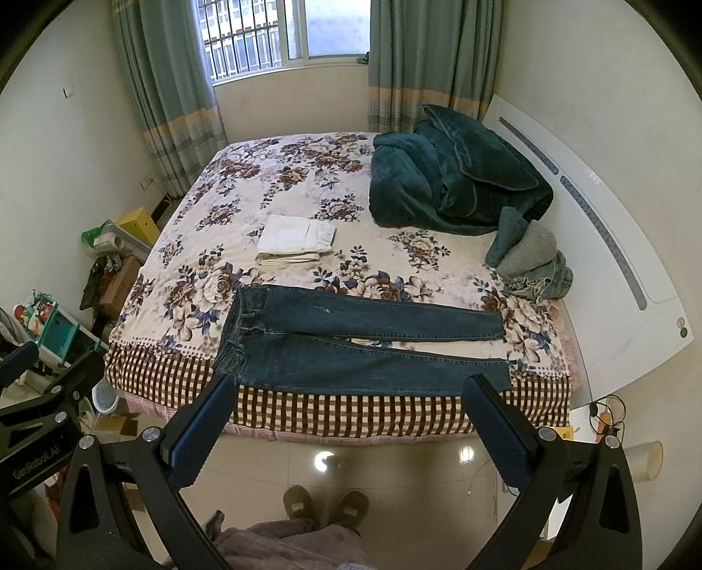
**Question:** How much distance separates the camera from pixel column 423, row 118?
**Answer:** 1.531 m.

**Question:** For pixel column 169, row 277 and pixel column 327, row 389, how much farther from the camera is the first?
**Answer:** 0.236 m.

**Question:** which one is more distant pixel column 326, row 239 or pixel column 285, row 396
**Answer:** Pixel column 326, row 239.

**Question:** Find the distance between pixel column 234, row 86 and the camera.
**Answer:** 1.366 m.

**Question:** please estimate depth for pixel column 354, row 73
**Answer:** 1.328 m.

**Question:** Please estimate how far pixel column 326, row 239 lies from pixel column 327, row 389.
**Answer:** 0.544 m.

